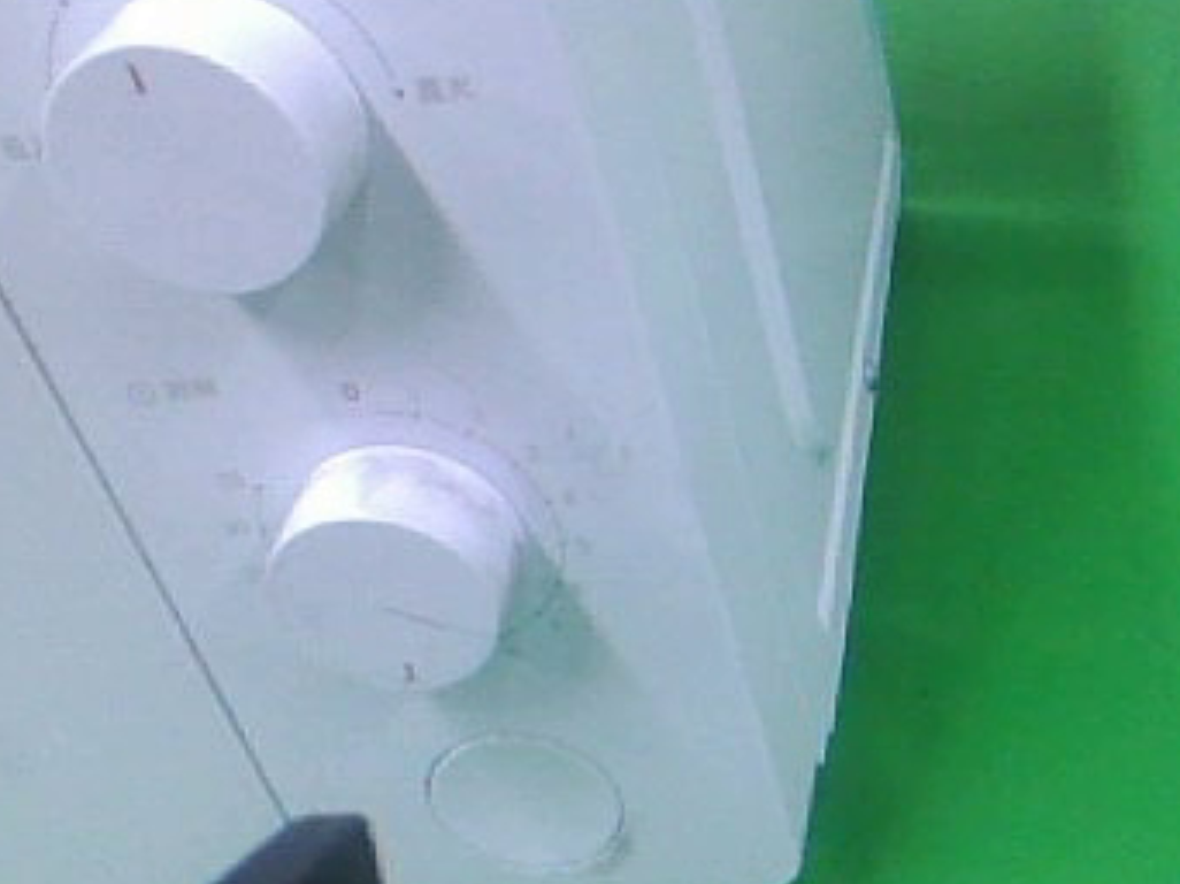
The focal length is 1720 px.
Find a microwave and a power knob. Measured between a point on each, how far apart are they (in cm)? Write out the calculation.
Microwave: pixel (319, 139), depth ≈ 21.7 cm
Power knob: pixel (205, 129), depth ≈ 21.5 cm
Offset across the image ≈ 1.4 cm
Depth offset = 21.7 − 21.5 = 0.2 cm
Distance = √(offset across the image² + depth offset²) = √(1.4² + 0.2²) = 1.4 cm
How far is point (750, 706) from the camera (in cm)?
29.9
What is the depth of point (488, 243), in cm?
24.1
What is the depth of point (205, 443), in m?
0.266
